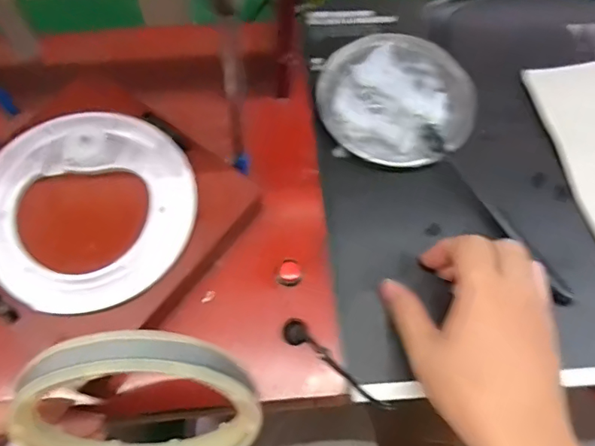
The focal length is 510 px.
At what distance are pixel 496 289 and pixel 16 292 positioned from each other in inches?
11.53

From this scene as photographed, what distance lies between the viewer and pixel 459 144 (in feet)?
1.397

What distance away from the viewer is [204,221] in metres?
0.313

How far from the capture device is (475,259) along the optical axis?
32.9 centimetres

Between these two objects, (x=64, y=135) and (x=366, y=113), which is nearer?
(x=64, y=135)

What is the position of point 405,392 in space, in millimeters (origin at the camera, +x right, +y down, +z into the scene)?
(76, 118, 351)

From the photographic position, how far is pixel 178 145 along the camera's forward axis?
0.337 metres

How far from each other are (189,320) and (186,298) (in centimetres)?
1.5

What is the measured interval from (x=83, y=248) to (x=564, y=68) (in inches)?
16.97

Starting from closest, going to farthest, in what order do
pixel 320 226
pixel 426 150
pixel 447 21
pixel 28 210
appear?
1. pixel 28 210
2. pixel 320 226
3. pixel 426 150
4. pixel 447 21

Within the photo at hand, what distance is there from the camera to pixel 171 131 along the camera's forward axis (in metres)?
0.345

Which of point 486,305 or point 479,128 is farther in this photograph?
point 479,128

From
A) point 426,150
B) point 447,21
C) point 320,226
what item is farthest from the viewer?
point 447,21

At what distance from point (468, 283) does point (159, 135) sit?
0.223 m

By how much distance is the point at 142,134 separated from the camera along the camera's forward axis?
0.339 m

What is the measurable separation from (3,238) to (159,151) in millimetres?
108

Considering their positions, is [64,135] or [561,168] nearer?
[64,135]

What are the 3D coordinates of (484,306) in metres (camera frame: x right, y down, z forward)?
(0.115, 0.052, 0.314)

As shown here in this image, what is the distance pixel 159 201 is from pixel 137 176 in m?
0.024

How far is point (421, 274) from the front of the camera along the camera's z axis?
39.2 centimetres

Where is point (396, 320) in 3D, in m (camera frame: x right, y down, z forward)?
(0.069, 0.069, 0.357)

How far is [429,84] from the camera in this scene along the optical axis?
0.457 metres

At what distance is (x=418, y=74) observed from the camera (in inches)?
18.11
